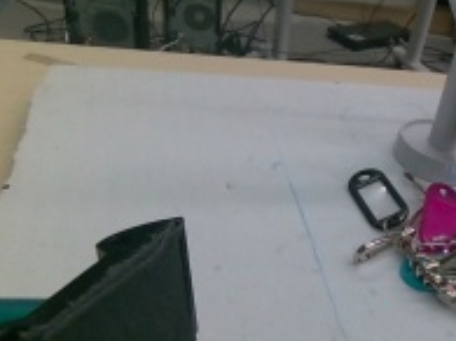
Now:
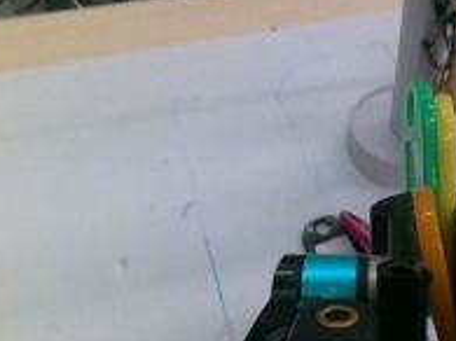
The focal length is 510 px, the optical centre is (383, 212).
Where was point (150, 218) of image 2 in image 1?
[249, 165]
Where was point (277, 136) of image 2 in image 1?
[342, 138]
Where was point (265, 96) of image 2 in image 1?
[333, 116]
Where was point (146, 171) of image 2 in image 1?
[245, 140]
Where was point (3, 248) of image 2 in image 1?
[138, 162]
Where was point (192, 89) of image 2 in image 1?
[279, 103]
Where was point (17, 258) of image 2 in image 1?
[148, 169]
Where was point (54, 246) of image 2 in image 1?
[177, 168]
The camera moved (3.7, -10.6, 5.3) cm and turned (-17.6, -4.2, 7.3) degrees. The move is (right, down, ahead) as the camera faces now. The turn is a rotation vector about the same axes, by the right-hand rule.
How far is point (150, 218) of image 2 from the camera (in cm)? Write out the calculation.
Same point in image 1: (249, 165)
Lens distortion: small
Without the rotation = (249, 165) rotated by (17.6, 4.2, -7.3) degrees = (265, 17)
Disparity in y = 17 - 218 = -201 px
Pixels from centre = 17 - 212 = -195 px
Depth = (focal length × move down - pixels from centre × move ahead) / disparity = (510 × (-10.6) - (-195) × 5.3) / (-201) = (-5406 - (-1033.5)) / (-201) = -4372.5 / (-201) = 21.8 cm
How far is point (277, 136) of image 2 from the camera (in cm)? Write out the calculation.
Same point in image 1: (342, 138)
Lens distortion: small
Without the rotation = (342, 138) rotated by (17.6, 4.2, -7.3) degrees = (357, -30)
Disparity in y = -30 - 136 = -166 px
Pixels from centre = -30 - 212 = -242 px
Depth = (focal length × move down - pixels from centre × move ahead) / disparity = (510 × (-10.6) - (-242) × 5.3) / (-166) = (-5406 - (-1282.6)) / (-166) = -4123.4 / (-166) = 24.8 cm
